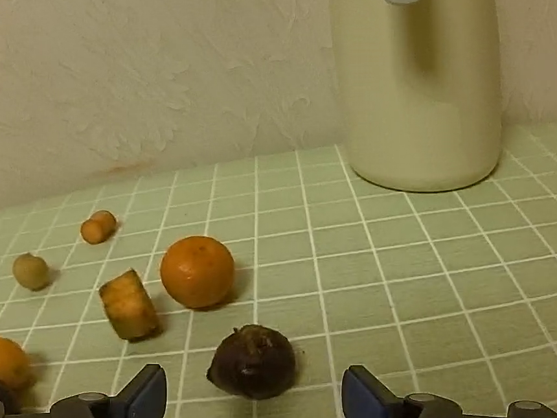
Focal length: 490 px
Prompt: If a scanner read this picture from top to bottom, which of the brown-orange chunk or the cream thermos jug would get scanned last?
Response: The brown-orange chunk.

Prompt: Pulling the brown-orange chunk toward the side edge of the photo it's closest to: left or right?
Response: Left.

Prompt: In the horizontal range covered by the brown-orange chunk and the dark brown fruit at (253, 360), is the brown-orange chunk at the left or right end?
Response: Left.

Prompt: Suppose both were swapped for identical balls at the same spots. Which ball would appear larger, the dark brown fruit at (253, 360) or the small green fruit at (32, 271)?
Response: The dark brown fruit.

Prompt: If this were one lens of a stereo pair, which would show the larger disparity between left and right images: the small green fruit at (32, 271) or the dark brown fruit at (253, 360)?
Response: The dark brown fruit.

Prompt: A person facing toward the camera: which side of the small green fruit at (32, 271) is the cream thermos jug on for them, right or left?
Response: Left.

